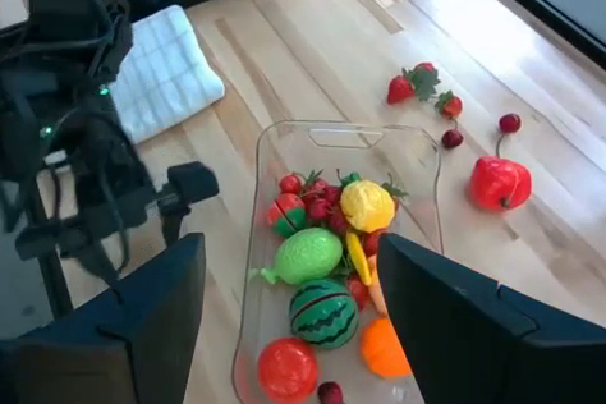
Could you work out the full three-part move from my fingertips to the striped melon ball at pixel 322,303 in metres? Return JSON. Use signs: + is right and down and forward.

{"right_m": 0.040, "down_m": 0.169, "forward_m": 0.200}

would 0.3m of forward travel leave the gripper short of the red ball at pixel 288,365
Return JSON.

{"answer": false}

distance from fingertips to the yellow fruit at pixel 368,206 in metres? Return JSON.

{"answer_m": 0.305}

